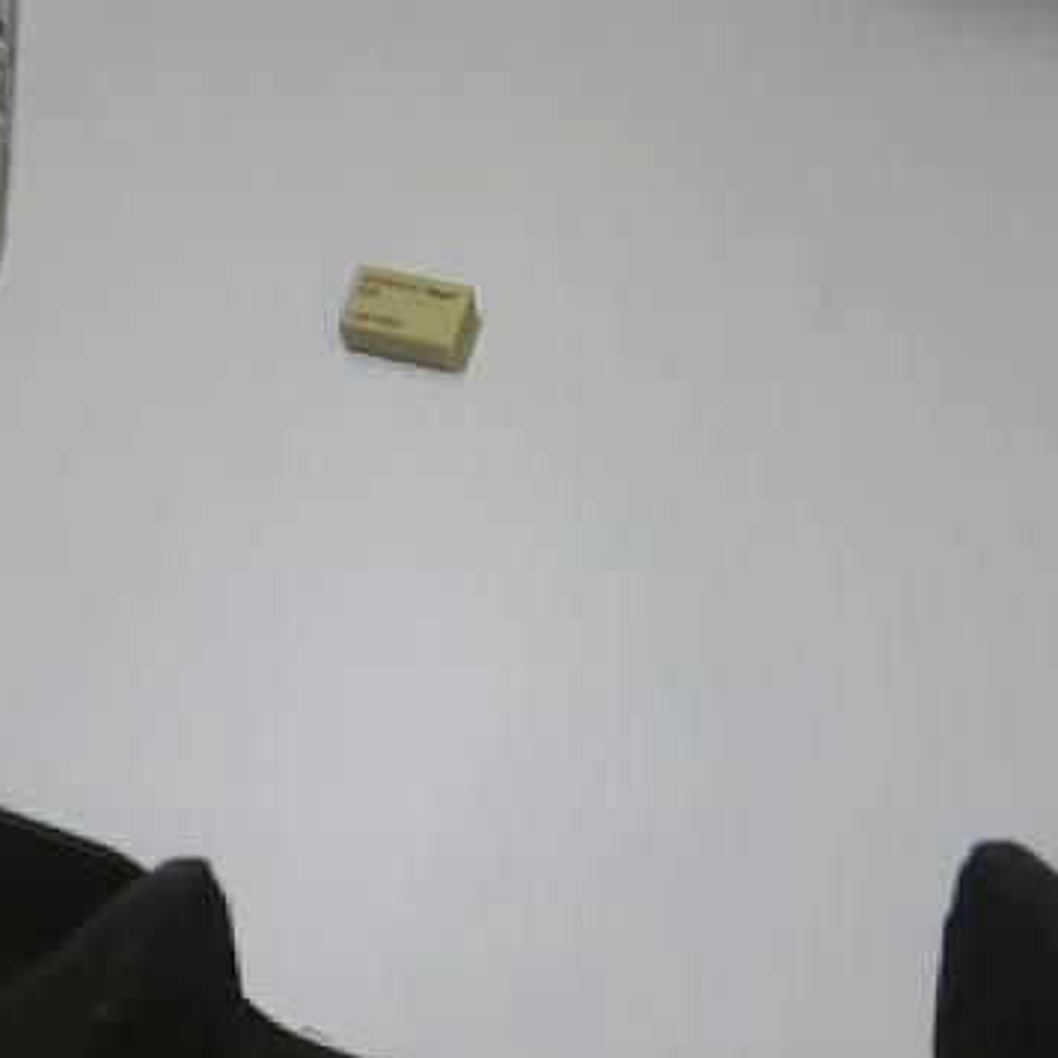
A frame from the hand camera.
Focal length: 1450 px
Prompt: The eraser at pixel column 411, row 319, length end to end, in centimeters?
Response: around 3.4 cm

Prompt: How far into the scene is the eraser at pixel column 411, row 319, counting from the camera, in centimeters?
Response: around 38.3 cm

Prompt: how wide is the eraser at pixel column 411, row 319, more than 4.7 cm? Return a boolean.
Response: false

